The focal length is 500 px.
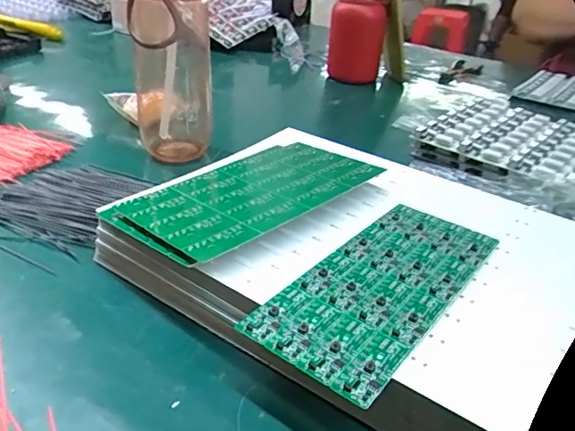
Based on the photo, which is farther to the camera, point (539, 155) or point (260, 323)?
point (539, 155)

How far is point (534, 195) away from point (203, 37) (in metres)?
0.338

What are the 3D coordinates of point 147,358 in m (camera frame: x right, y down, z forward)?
(-0.083, 0.085, 0.295)

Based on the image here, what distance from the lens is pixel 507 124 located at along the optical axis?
0.592 m

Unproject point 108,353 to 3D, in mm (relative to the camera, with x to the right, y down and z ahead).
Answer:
(-106, 82, 295)

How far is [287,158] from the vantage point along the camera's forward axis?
1.410ft

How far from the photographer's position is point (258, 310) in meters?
0.277

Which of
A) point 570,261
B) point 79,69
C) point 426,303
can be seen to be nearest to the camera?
point 426,303

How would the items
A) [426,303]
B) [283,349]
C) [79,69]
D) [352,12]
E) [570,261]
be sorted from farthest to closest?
[79,69] > [352,12] > [570,261] > [426,303] > [283,349]

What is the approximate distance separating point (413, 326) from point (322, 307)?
0.051 metres

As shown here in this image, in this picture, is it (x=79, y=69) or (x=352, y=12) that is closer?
(x=352, y=12)

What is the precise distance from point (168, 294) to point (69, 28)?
0.964 meters

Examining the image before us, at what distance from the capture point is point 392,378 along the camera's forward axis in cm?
24.2

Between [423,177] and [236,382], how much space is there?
0.800 feet

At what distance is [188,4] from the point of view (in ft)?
1.471

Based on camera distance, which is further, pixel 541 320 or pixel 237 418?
pixel 541 320

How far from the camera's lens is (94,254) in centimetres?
37.0

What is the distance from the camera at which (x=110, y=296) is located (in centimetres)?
34.2

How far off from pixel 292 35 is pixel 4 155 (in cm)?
66.7

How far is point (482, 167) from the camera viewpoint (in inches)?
20.41

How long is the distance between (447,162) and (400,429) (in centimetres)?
36.1

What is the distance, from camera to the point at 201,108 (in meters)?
0.527

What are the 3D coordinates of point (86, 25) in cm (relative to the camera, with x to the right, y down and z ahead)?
(-43.5, -41.1, 108.0)
